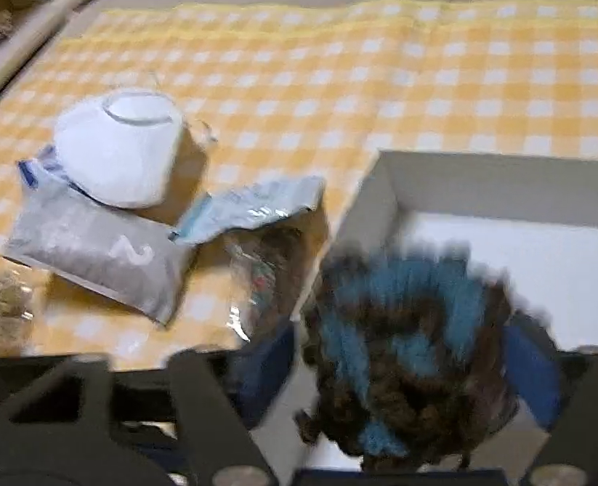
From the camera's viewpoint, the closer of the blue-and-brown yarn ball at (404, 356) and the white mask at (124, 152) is the blue-and-brown yarn ball.
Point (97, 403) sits 8.0 cm from the camera.
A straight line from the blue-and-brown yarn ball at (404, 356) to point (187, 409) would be 5.4 cm long.
